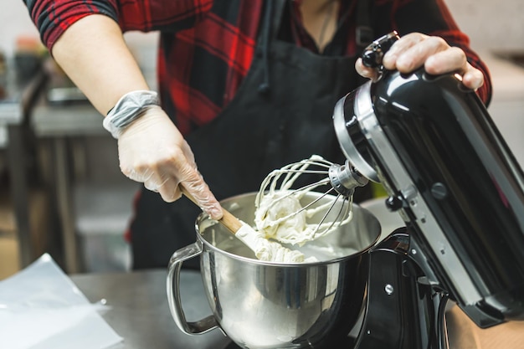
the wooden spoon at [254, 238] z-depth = 1093 mm.
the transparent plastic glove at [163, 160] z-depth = 1081 mm.
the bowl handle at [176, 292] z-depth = 1077 mm.
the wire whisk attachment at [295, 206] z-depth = 1152 mm.
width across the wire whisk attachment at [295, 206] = 101 mm.
